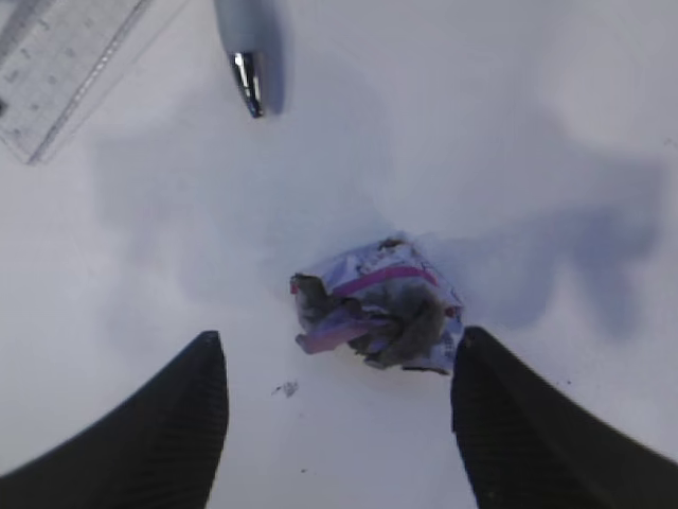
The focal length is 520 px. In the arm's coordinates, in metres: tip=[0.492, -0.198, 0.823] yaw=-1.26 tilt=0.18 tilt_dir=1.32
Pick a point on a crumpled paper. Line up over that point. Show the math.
Crumpled paper: at (376, 308)
Spot straight below the gripper: (341, 320)
Gap right in the picture: about 0.009 m
Gap up in the picture: about 0.005 m
Picture right, in the arm's axes = (cos(yaw), sin(yaw)) = (cos(-1.26), sin(-1.26)) = (0.306, -0.952)
Picture up, in the arm's axes = (-sin(yaw), cos(yaw)) = (0.952, 0.306)
Move = gap right * picture right + gap up * picture up = 0.009 * (0.306, -0.952) + 0.005 * (0.952, 0.306) = (0.008, -0.007) m
Target = tip + move = (0.492, -0.198) + (0.008, -0.007) = (0.500, -0.205) m
Distance to move = sqrt(0.008^2 + (-0.007)^2) = 0.011 m
Lined up before the move (within 0.02 m)? 0.011 < 0.02, so yes
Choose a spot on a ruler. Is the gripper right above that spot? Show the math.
Ruler: at (66, 66)
Spot straight below the gripper: (341, 320)
Gap right in the picture: about -0.080 m
Gap up in the picture: about 0.060 m
Picture right, in the arm's axes = (cos(yaw), sin(yaw)) = (cos(-1.26), sin(-1.26)) = (0.306, -0.952)
Picture up, in the arm's axes = (-sin(yaw), cos(yaw)) = (0.952, 0.306)
Move = gap right * picture right + gap up * picture up = -0.080 * (0.306, -0.952) + 0.060 * (0.952, 0.306) = (0.033, 0.095) m
Target = tip + move = (0.492, -0.198) + (0.033, 0.095) = (0.525, -0.103) m
Distance to move = sqrt(0.033^2 + 0.095^2) = 0.101 m
Lined up (within 0.02 m)? 0.101 >= 0.02, so no
